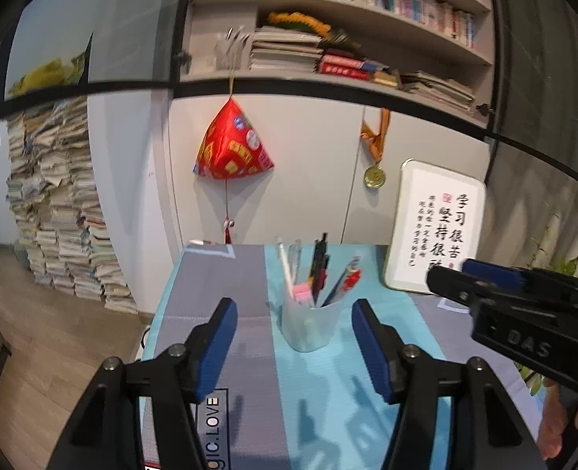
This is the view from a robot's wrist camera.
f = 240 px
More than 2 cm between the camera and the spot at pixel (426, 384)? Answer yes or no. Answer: Yes.
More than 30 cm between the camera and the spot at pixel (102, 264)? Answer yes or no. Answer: Yes.
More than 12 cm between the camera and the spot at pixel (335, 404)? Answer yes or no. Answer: Yes.
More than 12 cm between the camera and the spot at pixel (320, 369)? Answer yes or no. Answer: Yes.
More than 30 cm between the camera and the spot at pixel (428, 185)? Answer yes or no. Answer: Yes.
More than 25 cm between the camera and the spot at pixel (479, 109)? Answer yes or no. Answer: Yes.
